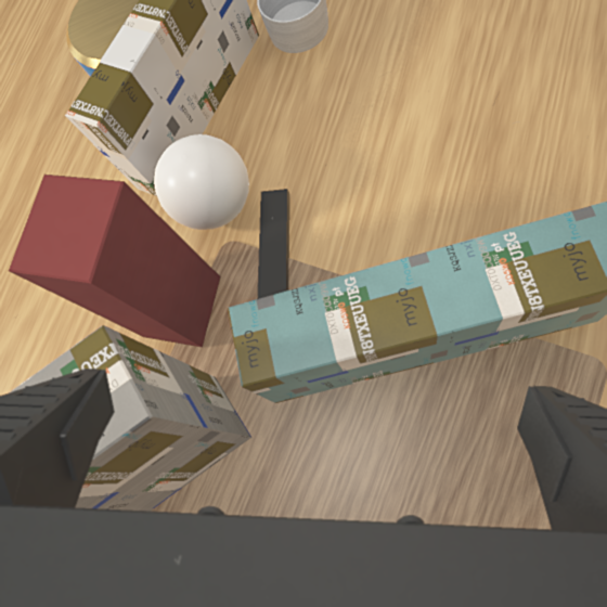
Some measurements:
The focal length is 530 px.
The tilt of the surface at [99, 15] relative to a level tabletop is 0°.
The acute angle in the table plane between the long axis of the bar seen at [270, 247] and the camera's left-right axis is 90°.
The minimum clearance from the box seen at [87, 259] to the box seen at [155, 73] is 0.051m.
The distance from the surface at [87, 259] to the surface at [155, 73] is 0.146m.
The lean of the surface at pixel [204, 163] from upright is 65°.
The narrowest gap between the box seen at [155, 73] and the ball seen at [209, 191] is 0.010m.
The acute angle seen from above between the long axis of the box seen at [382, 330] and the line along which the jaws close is 15°.
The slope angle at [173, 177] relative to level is 25°.
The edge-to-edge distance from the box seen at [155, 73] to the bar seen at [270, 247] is 0.064m.
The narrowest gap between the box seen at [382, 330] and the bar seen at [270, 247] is 0.007m.
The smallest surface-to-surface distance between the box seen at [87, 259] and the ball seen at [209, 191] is 0.021m.
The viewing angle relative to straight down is 21°.
